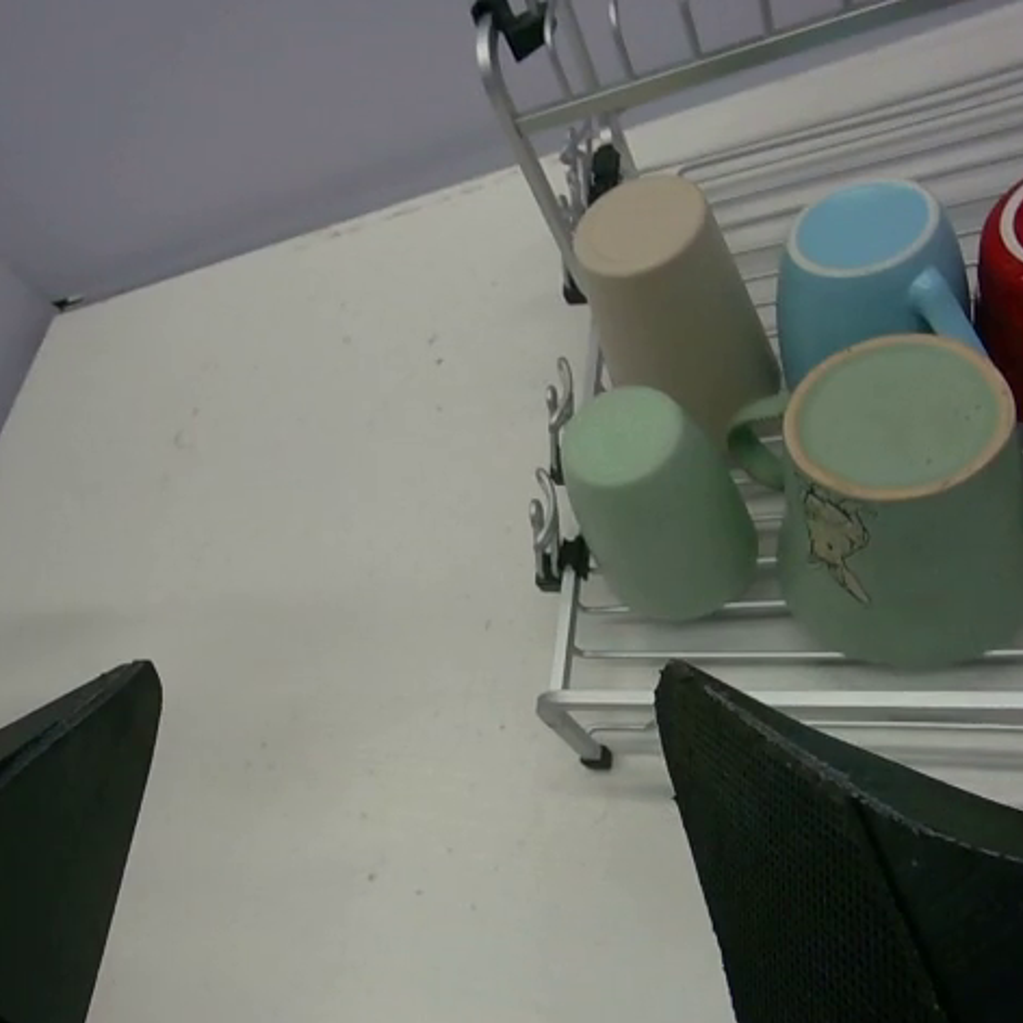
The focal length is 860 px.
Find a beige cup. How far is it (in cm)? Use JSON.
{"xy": [679, 324], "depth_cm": 38.4}
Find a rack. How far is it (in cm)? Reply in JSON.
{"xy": [972, 135], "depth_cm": 52.1}
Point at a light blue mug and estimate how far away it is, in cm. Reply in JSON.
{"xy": [872, 269], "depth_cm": 33.7}
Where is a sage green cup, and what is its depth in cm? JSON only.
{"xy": [915, 553], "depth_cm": 30.0}
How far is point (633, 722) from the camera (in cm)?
45.3
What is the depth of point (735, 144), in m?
0.618
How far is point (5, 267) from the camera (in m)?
1.024
